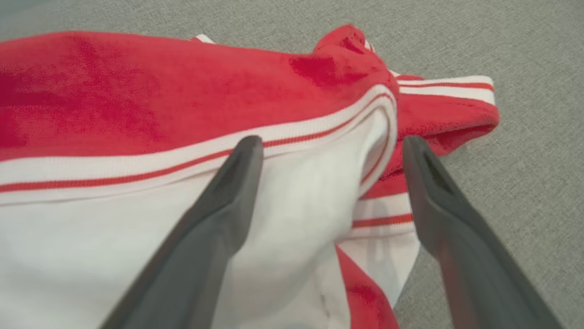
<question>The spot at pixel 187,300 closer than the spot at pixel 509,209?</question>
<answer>yes</answer>
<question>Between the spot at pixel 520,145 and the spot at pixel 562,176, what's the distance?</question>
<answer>Estimated: 2.8 cm.</answer>
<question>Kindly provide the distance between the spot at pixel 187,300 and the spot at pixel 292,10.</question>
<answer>My estimate is 22.0 cm.</answer>
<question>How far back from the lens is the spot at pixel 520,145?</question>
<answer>About 19.7 cm from the camera.</answer>
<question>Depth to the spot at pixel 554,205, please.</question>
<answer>I'd say 18.3 cm.</answer>
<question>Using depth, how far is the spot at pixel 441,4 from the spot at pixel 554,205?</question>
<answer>It comes to 16.0 cm.</answer>
